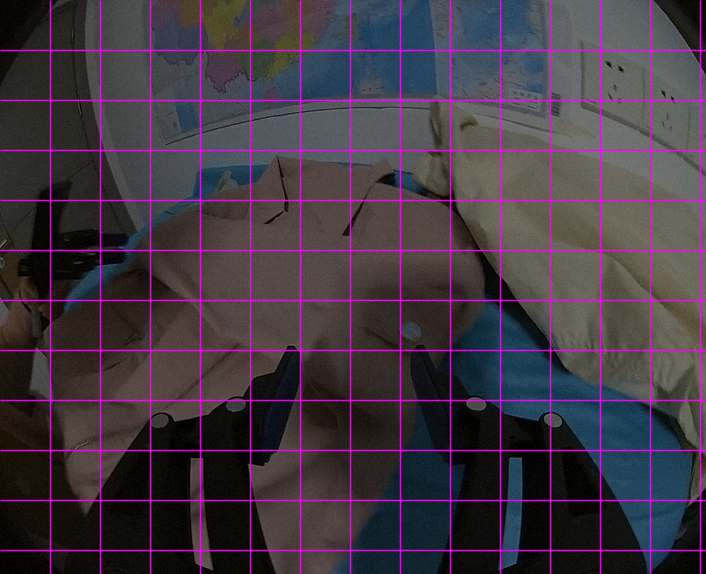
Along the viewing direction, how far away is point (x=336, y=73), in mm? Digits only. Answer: 297
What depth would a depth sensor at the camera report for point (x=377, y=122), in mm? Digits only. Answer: 345
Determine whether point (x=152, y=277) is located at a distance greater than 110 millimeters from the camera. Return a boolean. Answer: True
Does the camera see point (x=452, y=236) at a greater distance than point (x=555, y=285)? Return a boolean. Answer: True
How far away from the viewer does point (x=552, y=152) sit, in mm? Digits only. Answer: 192
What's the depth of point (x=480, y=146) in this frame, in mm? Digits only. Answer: 218
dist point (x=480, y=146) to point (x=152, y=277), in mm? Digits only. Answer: 398
